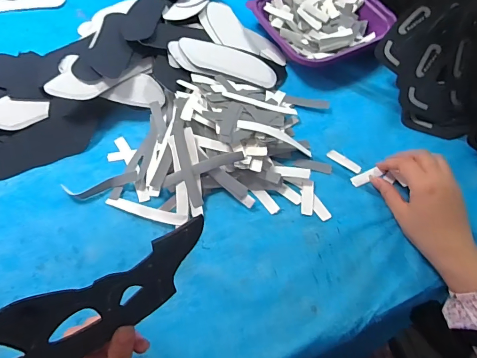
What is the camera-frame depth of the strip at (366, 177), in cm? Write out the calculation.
Opposite edges: (352, 183), (380, 170)
Physical size across the line of sight ≈ 3.9 cm
Size in the image = sqrt((380 - 352)^2 + (183 - 170)^2) = 31 px
Focal length ≈ 350 px
Depth = focal length * physical size / size in the image = 350 * 3.9 / 31 = 44.0 cm
